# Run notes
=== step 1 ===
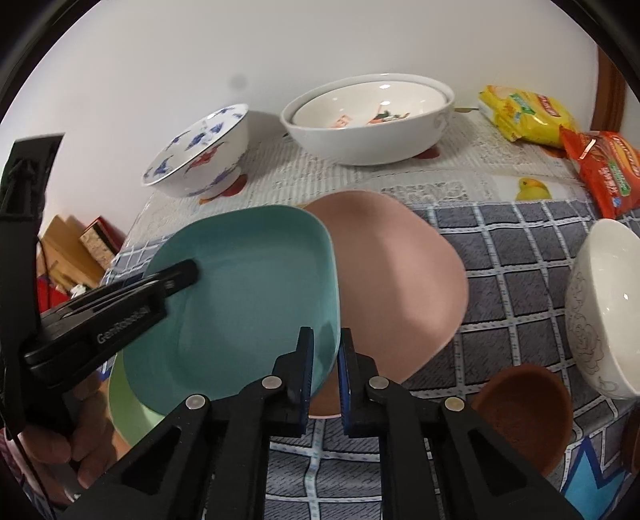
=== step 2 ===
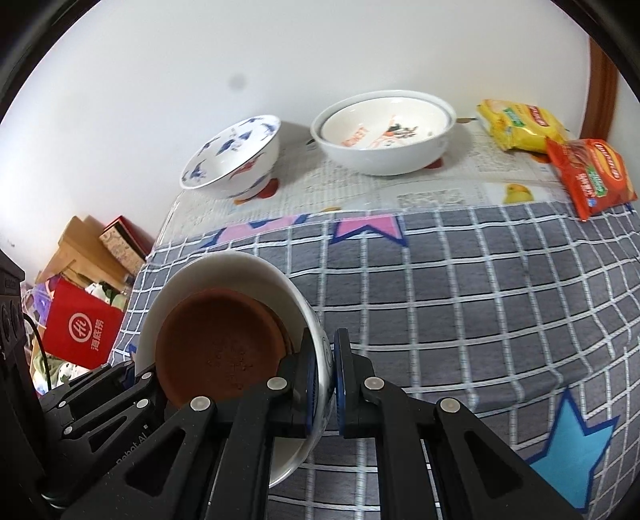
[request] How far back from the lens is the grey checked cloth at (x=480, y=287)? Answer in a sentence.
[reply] I'd say 19.5 cm.
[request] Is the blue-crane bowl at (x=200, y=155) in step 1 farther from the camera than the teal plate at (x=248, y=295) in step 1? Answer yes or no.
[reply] Yes
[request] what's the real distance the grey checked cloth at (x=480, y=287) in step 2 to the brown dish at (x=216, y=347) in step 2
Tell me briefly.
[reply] About 21.7 cm apart.
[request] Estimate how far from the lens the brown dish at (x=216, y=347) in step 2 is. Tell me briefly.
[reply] About 11.8 cm.
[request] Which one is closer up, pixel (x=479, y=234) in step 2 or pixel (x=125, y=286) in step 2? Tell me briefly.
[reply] Pixel (x=479, y=234) in step 2, it seems.
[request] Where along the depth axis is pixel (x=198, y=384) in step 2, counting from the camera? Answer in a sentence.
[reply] It's about 10.8 cm away.
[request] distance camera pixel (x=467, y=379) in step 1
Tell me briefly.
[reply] Roughly 12.1 cm from the viewpoint.
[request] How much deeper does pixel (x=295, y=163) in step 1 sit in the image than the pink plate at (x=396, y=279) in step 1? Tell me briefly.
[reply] Just about 12.5 cm.
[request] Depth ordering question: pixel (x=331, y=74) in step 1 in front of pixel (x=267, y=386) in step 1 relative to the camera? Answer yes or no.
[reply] No
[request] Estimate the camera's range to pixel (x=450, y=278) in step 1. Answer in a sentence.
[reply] It's 13.2 cm away.
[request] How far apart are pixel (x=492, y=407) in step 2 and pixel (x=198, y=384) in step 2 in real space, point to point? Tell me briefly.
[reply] Best guess: 20.9 cm.
